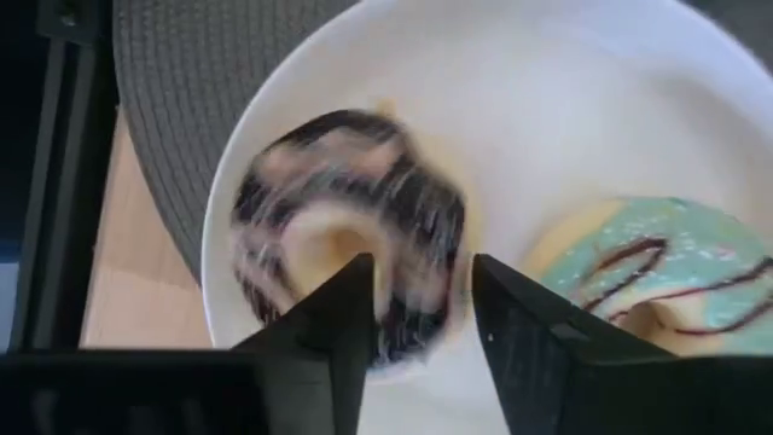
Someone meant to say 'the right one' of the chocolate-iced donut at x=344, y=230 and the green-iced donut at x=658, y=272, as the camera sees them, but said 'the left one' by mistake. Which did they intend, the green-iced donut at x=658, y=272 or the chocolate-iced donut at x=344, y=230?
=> The green-iced donut.
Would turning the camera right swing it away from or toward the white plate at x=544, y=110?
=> Toward.
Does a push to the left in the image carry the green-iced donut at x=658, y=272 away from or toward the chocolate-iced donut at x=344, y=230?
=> Toward.
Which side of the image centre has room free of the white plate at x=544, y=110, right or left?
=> Left.
